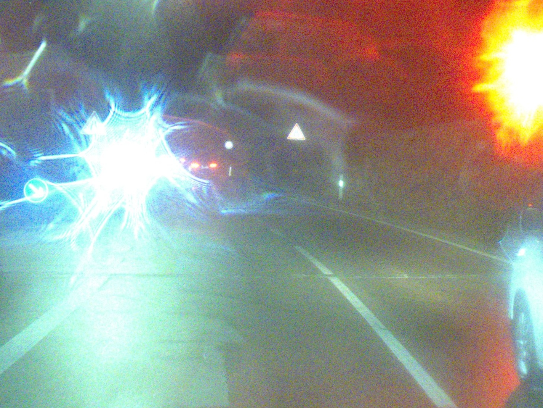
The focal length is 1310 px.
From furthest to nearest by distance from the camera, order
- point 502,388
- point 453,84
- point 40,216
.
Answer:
point 453,84 > point 40,216 > point 502,388

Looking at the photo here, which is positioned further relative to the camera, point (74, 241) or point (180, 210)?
point (180, 210)

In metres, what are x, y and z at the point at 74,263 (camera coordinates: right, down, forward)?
(-5.01, 1.49, 33.30)

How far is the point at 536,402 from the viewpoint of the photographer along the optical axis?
27.8 feet

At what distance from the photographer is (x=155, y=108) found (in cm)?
4124

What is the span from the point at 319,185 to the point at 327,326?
4771 centimetres

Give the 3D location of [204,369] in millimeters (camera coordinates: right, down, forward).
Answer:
(-493, 1207, 9634)

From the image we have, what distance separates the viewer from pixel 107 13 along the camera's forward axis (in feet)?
134

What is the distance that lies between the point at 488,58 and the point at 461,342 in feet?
110

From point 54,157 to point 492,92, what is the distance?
17.0 meters

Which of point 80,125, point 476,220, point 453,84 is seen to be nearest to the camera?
point 476,220

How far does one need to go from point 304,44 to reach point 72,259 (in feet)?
92.9

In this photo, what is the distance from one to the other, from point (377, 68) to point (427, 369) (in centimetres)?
5045

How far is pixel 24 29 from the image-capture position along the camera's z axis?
32.9 metres

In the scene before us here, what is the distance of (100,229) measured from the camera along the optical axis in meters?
33.4

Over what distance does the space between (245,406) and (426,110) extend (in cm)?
4654

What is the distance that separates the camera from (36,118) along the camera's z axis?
109 feet

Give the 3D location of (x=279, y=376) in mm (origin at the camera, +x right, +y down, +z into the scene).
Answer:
(57, 1243, 9530)

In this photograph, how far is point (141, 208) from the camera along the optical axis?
33465 millimetres

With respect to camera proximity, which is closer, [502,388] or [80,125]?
[502,388]

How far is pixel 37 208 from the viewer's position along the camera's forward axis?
33.2 meters

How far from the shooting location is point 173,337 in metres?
11.4

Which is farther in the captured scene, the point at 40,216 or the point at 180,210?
the point at 180,210
